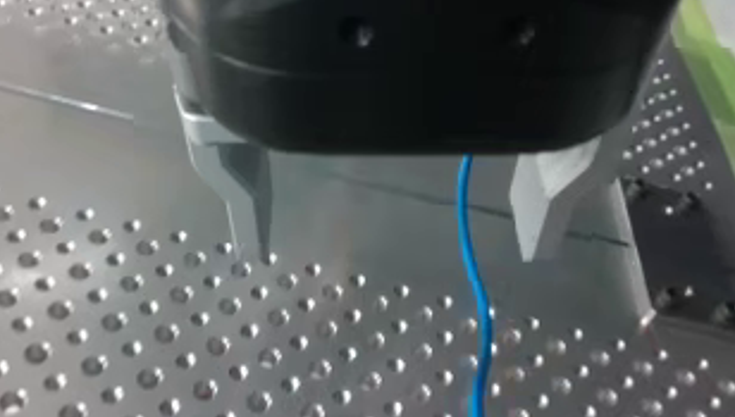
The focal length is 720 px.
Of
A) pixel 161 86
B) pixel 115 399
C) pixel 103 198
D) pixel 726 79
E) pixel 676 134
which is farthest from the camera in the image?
pixel 726 79

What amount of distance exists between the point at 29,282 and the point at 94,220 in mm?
40

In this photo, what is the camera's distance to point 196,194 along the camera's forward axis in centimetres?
32.9

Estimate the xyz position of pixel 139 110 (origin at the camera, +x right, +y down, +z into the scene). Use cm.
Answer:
(-11.5, -4.9, 36.1)

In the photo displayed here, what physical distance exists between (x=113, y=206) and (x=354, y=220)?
10.9cm

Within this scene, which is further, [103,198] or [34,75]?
[34,75]

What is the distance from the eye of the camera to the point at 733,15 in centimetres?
65.5

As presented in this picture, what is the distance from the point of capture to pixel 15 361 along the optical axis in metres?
0.25

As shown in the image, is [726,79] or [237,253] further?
[726,79]

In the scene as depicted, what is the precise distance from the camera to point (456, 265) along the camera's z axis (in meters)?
0.34

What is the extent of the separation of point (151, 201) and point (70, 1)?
169 mm

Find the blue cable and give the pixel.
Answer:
(483, 318)

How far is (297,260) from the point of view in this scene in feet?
1.04

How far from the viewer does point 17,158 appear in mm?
318

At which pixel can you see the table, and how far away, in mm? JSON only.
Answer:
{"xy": [8, 356], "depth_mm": 251}

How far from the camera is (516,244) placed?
1.182ft

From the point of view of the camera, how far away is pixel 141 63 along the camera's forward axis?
39.0 centimetres

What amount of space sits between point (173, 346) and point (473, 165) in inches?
7.76

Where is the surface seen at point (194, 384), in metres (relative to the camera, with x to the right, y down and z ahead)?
(-0.063, 0.064, 0.261)
